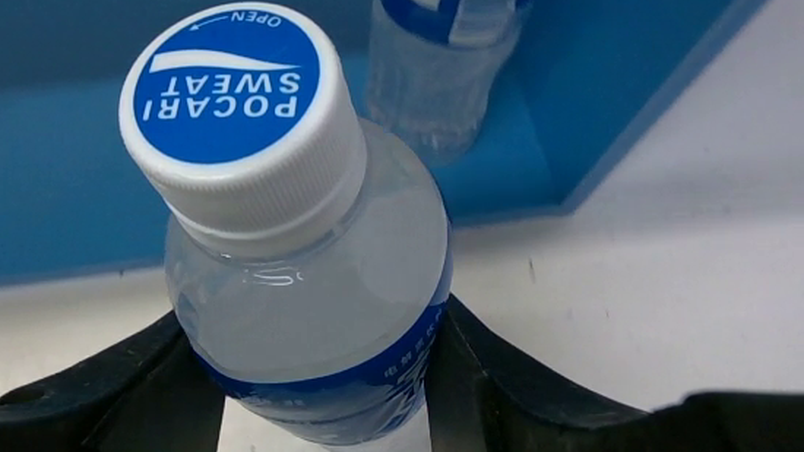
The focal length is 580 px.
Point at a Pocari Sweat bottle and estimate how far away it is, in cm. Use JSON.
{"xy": [309, 242], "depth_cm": 8.4}
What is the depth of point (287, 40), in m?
0.07
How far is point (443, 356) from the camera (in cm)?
10.7
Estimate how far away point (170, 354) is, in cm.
9.7
